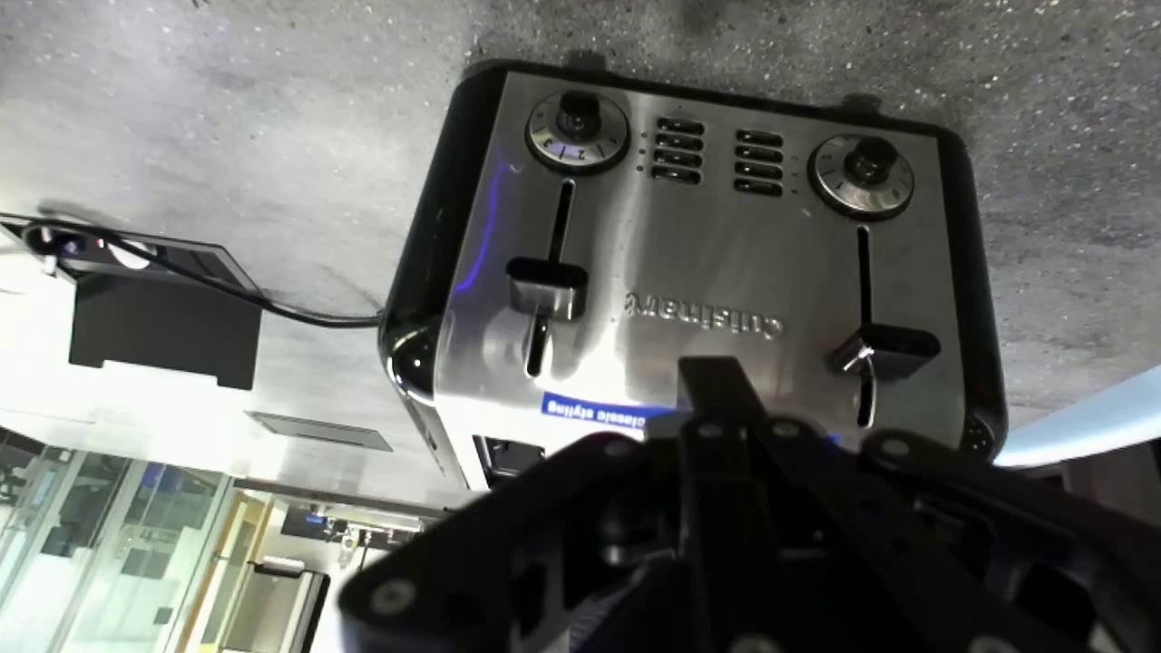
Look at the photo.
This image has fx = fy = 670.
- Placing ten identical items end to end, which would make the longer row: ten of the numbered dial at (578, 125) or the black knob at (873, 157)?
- the numbered dial
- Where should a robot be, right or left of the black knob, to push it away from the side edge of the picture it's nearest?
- right
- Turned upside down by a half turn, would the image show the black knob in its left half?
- yes
